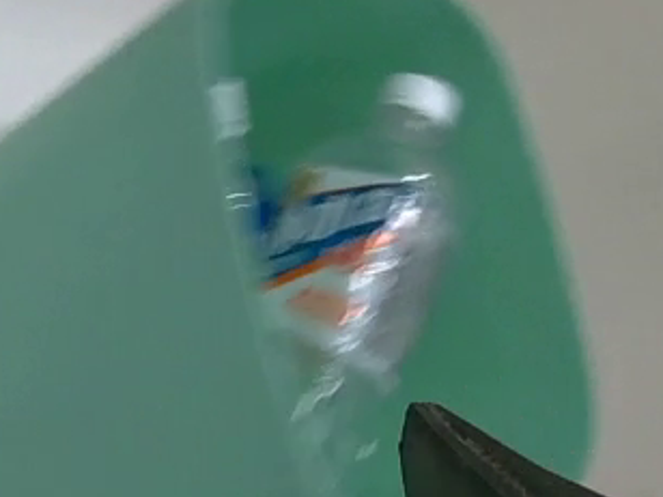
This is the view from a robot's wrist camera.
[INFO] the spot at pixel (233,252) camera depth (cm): 22.2
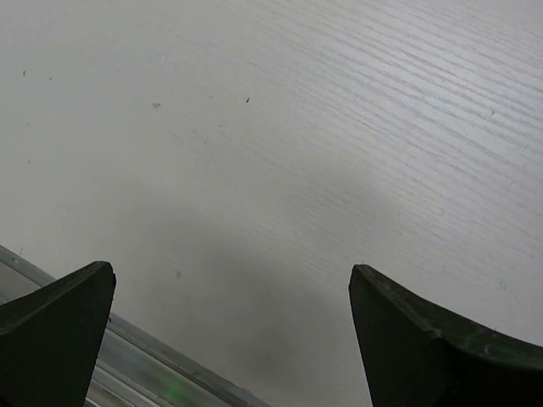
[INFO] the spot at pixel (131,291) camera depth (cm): 26.9
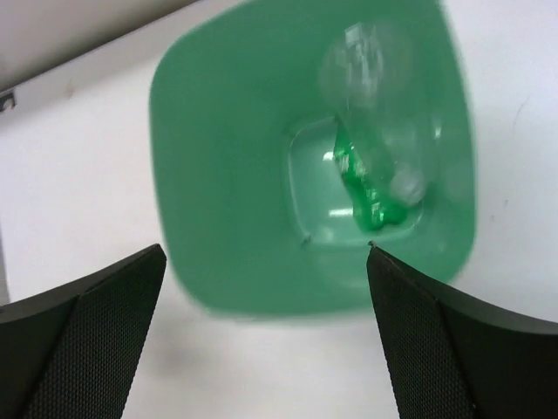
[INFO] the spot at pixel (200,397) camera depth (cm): 55.9
